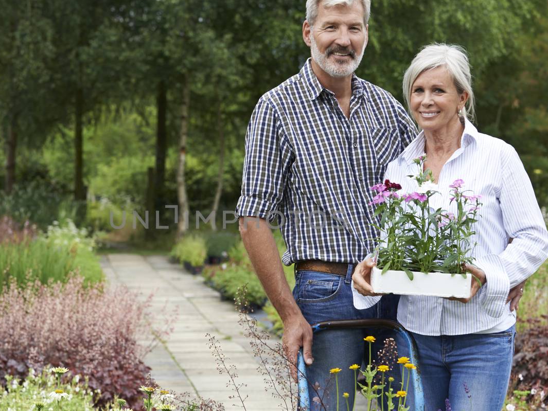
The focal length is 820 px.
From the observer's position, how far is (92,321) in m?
4.73

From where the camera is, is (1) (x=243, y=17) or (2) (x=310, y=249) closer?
(2) (x=310, y=249)

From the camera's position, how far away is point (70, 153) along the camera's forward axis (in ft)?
78.3

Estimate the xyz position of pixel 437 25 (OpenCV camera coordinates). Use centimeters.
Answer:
(305, -335, 1565)

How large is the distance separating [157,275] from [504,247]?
10433 millimetres

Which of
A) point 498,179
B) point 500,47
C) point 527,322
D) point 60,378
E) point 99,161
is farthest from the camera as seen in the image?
point 99,161

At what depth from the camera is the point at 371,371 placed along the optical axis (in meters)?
2.27

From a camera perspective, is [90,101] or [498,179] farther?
[90,101]

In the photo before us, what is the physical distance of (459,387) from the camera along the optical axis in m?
2.19

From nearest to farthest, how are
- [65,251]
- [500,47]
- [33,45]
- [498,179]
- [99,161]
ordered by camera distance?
[498,179] < [65,251] < [33,45] < [500,47] < [99,161]

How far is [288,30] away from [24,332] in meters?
11.5

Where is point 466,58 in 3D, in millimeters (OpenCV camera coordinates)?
(532, -406, 2328)

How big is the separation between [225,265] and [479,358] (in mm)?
8733

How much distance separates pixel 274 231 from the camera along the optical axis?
1265cm

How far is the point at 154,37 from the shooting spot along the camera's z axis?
1532 centimetres

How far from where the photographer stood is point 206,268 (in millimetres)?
11866

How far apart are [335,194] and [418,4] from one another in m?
14.3

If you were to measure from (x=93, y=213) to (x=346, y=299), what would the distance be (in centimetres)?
2050

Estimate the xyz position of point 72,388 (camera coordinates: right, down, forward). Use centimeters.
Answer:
(-95, 86, 382)

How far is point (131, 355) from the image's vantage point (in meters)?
4.74

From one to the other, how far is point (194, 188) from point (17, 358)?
15141mm

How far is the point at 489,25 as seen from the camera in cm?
1624

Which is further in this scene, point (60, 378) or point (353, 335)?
point (60, 378)
